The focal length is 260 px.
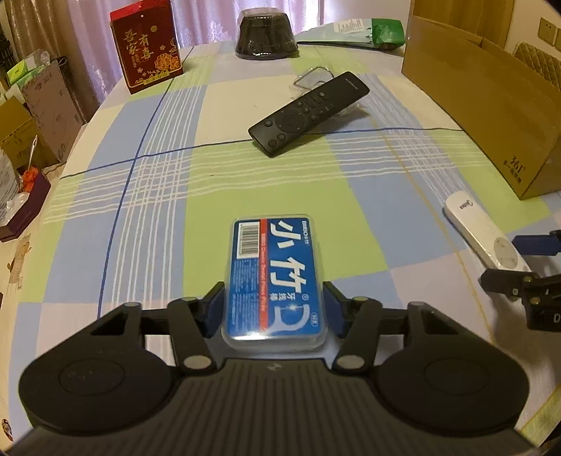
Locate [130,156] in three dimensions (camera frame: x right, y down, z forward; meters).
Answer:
(-0.169, -0.079, 0.267)

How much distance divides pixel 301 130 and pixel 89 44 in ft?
5.045

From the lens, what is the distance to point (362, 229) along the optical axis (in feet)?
0.649

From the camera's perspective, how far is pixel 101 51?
0.976 metres

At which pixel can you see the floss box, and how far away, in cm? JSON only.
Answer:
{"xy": [275, 281], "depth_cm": 13.6}

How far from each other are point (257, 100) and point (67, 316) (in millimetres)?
331

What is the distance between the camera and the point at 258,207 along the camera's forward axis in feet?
0.706

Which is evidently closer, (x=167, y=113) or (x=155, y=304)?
(x=155, y=304)

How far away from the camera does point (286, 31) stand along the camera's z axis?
40.5cm

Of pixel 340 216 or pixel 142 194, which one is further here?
pixel 142 194

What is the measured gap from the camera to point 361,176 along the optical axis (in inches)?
9.20

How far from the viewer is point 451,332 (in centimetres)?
6.7

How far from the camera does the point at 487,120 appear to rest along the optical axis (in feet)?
0.775

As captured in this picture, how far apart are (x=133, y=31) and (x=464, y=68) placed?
50.5 centimetres

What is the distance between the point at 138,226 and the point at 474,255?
0.293 metres

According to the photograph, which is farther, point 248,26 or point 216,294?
point 248,26

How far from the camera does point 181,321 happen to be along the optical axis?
81 mm

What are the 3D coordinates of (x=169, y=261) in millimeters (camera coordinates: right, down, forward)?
(-80, 28, 186)
